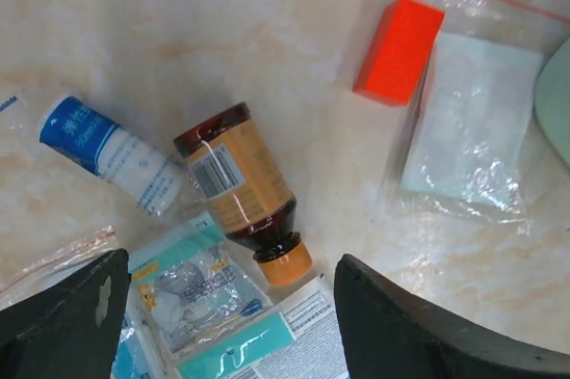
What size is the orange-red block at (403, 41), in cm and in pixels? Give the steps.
Actual span ≈ 5.2 cm
Edge pixels: (379, 101), (419, 3)
Span in the image = √((419 - 379)² + (101 - 3)²) = 106 px
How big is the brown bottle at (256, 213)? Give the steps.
Actual span ≈ 9.8 cm
Edge pixels: (207, 119), (292, 280)
Span in the image = √((292 - 207)² + (280 - 119)²) = 182 px
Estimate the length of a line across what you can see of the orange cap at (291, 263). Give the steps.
Actual span ≈ 2.7 cm
Edge pixels: (266, 277), (309, 255)
Span in the image = √((309 - 266)² + (277 - 255)²) = 48 px
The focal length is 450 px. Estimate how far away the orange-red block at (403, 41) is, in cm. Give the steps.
Distance = focal length · actual span / span in the image = 450 · 5.2 / 106 = 22.1 cm
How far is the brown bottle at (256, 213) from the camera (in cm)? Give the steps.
Distance = focal length · actual span / span in the image = 450 · 9.8 / 182 = 24.2 cm
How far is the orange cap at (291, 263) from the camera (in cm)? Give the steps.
Distance = focal length · actual span / span in the image = 450 · 2.7 / 48 = 25.3 cm
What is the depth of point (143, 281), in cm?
27.4
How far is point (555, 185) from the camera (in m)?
0.268
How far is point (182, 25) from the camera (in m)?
0.257
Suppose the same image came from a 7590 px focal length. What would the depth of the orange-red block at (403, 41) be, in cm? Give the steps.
Distance = focal length · actual span / span in the image = 7590 · 5.2 / 106 = 372.3 cm
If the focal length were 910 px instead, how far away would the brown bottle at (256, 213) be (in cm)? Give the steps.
Distance = focal length · actual span / span in the image = 910 · 9.8 / 182 = 49.0 cm
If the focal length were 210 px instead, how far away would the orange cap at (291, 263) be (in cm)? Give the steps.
Distance = focal length · actual span / span in the image = 210 · 2.7 / 48 = 11.8 cm
